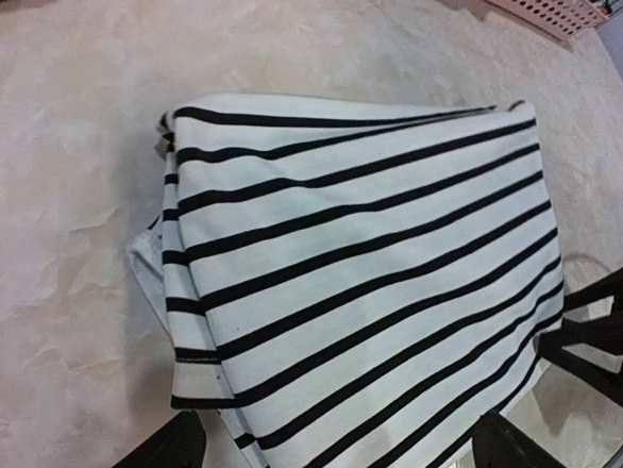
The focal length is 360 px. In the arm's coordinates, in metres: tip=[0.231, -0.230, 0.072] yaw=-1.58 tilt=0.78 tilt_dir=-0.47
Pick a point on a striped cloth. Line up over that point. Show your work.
Striped cloth: at (363, 270)
Going straight down, the gripper lands at: (294, 409)
Error right in the image ≈ 0.031 m
Error up in the image ≈ 0.058 m
Image right, in the arm's axes = (cos(yaw), sin(yaw)) = (cos(-1.58), sin(-1.58)) = (-0.009, -1.000)
Image up, in the arm's axes = (-sin(yaw), cos(yaw)) = (1.000, -0.009)
Move = error right × image right + error up × image up = 0.031 × (-0.009, -1.000) + 0.058 × (1.000, -0.009) = (0.058, -0.032) m
Goal = tip + move = (0.231, -0.230) + (0.058, -0.032) = (0.289, -0.262) m
Length of the move = √(0.058² + (-0.032)²) = 0.066 m
Lined up already (within 0.02 m)? 0.066 ≥ 0.02, so no
